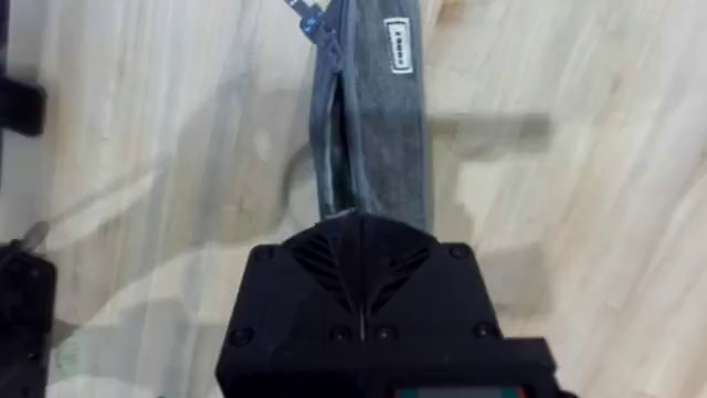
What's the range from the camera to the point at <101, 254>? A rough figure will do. 0.40 metres.
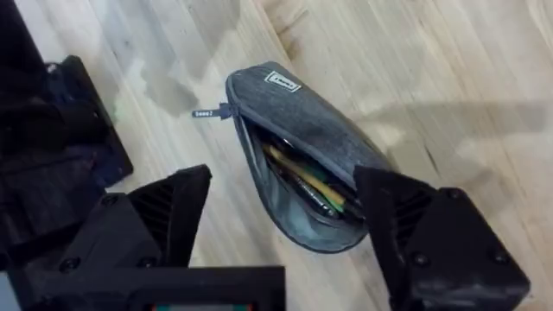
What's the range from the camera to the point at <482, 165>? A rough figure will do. 0.33 metres.
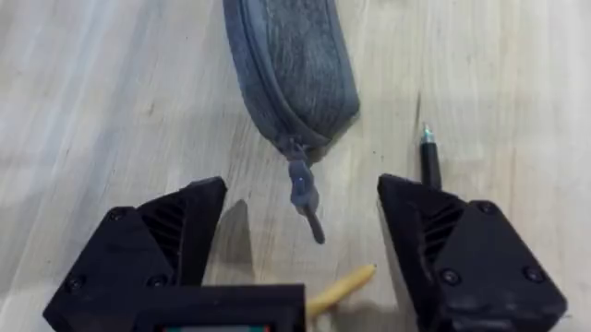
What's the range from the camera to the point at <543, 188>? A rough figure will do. 0.22 metres.
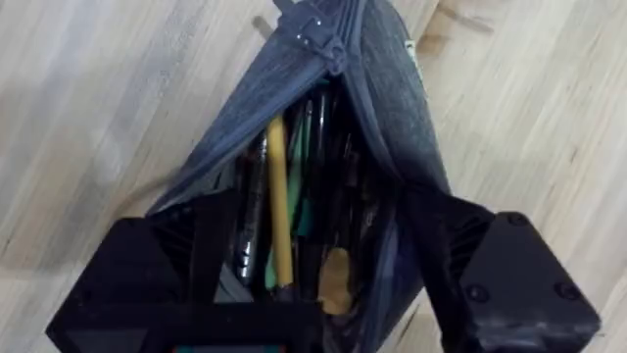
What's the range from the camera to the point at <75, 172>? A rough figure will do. 0.24 metres.
